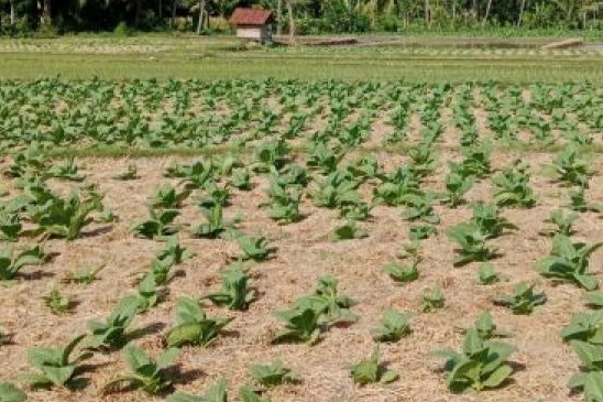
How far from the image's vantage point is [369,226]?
8473mm

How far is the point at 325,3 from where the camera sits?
258ft

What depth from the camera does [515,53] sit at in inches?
1741

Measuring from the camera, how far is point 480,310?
6.13 metres

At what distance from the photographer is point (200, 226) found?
8.25 metres

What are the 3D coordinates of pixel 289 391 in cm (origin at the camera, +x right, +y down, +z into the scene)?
(-6, 108, 497)

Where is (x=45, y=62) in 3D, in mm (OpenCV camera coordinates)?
(-9845, -5398, 33540)

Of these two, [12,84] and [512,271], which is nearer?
[512,271]

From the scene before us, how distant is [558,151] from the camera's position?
43.4ft

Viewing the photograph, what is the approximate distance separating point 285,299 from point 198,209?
126 inches

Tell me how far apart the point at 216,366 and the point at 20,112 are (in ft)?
43.9

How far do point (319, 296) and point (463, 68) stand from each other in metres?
27.2

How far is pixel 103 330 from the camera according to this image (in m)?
5.45

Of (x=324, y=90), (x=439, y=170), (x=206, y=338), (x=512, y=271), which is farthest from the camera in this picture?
(x=324, y=90)

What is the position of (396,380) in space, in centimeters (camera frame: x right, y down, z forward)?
(56, 105, 503)

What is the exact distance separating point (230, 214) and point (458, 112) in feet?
29.1

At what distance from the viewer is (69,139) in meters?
14.2

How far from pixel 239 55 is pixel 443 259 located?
1341 inches

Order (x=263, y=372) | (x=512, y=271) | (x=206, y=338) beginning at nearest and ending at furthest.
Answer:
(x=263, y=372) < (x=206, y=338) < (x=512, y=271)

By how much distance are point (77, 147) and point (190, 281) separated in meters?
7.45

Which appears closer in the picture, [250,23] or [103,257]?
[103,257]

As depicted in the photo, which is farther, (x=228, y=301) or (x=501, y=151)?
(x=501, y=151)

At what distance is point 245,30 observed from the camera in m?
56.6
